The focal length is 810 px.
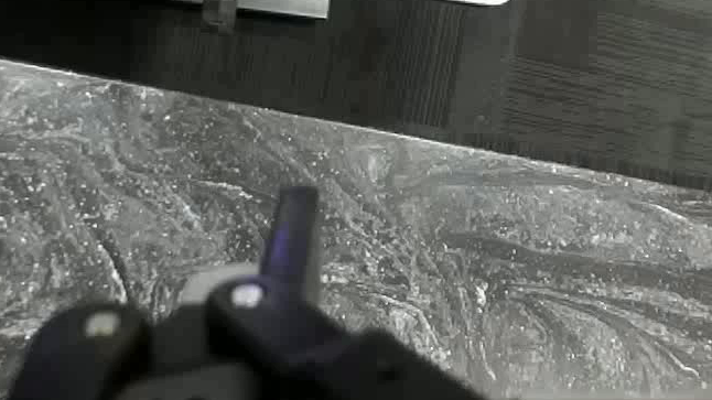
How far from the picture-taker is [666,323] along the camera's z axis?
609 mm

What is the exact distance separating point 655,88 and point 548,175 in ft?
3.542

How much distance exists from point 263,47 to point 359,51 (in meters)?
0.168

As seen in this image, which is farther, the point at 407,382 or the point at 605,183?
the point at 605,183

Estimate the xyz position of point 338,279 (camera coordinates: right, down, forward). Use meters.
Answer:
(-0.011, 0.052, 0.548)

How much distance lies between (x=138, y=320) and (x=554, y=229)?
1.627 ft

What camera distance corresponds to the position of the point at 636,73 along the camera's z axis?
1.523 meters

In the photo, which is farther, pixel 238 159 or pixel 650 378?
pixel 650 378

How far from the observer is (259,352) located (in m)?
0.105

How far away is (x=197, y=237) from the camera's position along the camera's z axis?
523mm

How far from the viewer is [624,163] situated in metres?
1.539

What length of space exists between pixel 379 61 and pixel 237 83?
25.1 cm

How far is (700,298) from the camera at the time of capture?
0.613 meters

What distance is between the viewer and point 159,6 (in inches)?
51.01

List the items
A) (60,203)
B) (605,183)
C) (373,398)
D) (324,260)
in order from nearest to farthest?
(373,398), (60,203), (324,260), (605,183)

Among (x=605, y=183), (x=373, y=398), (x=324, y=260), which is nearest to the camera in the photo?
(x=373, y=398)

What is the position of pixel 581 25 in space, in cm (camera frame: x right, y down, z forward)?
(42.5, -32.8, 148.8)

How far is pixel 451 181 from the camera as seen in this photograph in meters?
0.555

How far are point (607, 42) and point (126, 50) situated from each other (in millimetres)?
875

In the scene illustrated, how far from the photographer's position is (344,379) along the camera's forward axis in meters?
0.092

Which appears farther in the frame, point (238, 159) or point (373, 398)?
point (238, 159)

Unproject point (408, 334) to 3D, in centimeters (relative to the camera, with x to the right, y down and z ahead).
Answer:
(3.6, 9.2, 56.5)

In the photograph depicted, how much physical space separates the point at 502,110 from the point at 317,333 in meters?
1.404
